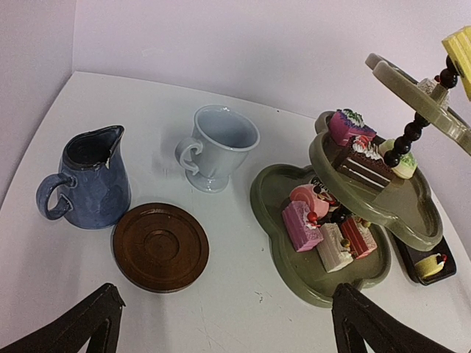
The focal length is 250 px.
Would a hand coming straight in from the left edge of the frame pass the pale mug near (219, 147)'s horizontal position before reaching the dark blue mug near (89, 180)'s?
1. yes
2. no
2
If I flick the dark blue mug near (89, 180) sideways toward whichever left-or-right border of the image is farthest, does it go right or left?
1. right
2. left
1
